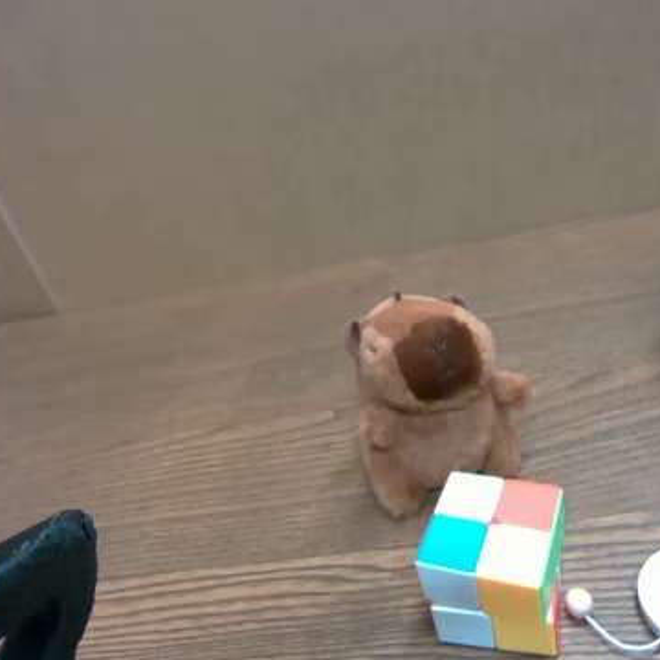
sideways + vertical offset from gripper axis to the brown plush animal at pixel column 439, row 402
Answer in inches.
Shift 0.9 inches right and 3.1 inches down.
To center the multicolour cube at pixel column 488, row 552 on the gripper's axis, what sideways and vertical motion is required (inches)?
It's 1.5 inches right and 4.1 inches down in the gripper's frame.
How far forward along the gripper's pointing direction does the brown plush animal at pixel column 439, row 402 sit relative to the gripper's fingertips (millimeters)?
165 millimeters from the fingertips.
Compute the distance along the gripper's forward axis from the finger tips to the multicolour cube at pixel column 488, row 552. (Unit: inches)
The multicolour cube at pixel column 488, row 552: 3.8 inches.
